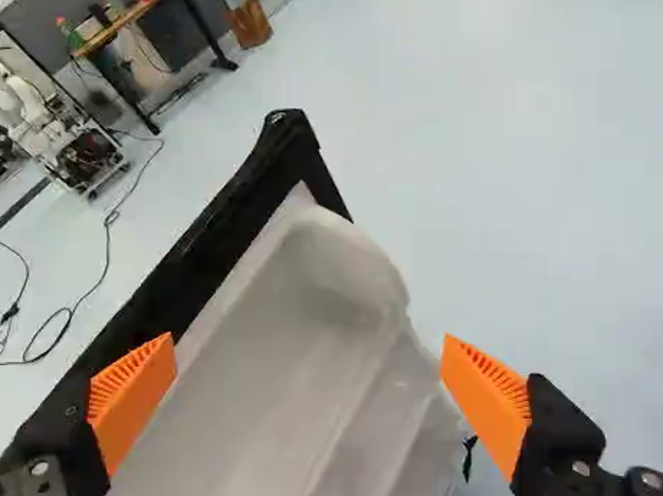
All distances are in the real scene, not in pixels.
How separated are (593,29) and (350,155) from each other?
1.137 m

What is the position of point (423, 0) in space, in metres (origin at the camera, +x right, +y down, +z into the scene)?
(0.587, -1.591, 2.317)

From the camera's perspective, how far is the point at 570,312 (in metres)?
0.868

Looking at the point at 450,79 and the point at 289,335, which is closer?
the point at 289,335

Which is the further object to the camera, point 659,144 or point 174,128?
point 174,128

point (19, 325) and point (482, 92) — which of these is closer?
point (482, 92)

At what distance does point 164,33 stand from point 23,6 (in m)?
1.063

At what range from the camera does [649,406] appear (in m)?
0.708

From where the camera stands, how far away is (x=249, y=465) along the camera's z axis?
0.818ft

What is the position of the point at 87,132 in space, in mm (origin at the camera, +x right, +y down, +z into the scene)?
(-1754, -824, 2382)

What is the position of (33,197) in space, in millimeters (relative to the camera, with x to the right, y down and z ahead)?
(-2857, -485, 3117)

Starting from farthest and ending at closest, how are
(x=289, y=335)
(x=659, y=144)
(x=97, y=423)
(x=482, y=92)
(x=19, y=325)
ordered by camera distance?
(x=19, y=325)
(x=482, y=92)
(x=659, y=144)
(x=289, y=335)
(x=97, y=423)

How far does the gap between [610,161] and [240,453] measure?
1.321 m

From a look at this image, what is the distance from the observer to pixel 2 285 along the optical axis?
2252 mm

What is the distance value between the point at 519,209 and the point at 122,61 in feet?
11.076

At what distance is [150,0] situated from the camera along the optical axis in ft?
8.402

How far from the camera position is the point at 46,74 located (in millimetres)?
2763

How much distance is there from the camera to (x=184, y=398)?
20.3 cm

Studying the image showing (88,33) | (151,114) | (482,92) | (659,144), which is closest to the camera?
(659,144)

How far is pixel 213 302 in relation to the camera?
214 mm

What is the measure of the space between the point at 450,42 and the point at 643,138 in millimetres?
1123

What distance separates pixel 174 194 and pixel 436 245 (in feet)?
5.261

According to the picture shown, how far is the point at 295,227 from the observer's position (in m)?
0.248
